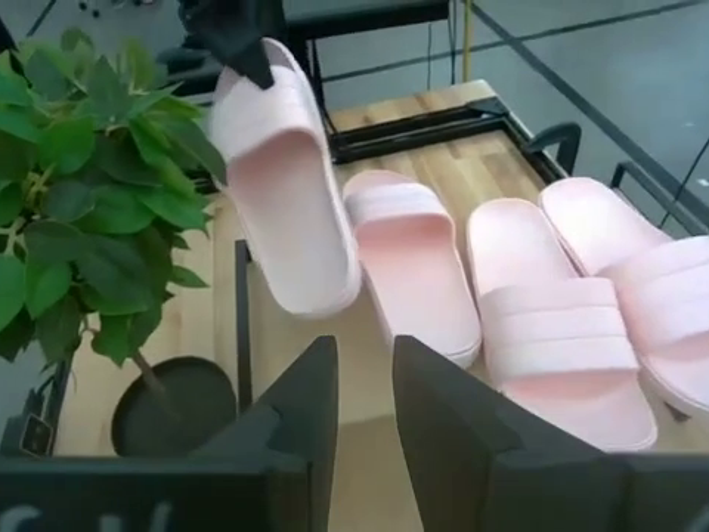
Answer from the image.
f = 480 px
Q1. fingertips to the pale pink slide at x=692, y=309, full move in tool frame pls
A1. 0.253 metres to the right, 0.092 metres down, 0.215 metres forward

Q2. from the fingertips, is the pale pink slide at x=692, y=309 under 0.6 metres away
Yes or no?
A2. yes

